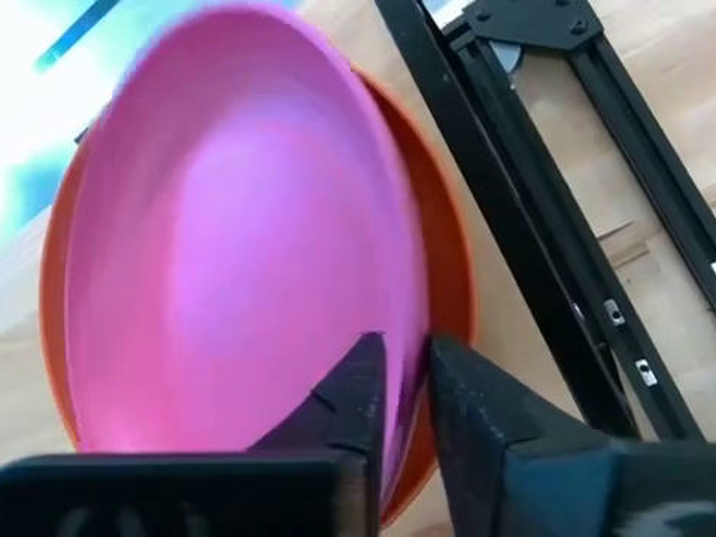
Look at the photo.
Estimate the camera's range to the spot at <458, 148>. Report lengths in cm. 15.1cm
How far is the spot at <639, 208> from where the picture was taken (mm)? 285mm
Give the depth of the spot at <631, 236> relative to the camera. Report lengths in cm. 28.6cm
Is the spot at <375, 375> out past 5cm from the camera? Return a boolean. true
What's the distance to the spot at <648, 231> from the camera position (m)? 0.283m
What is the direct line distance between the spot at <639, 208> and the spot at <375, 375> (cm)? 26.6cm
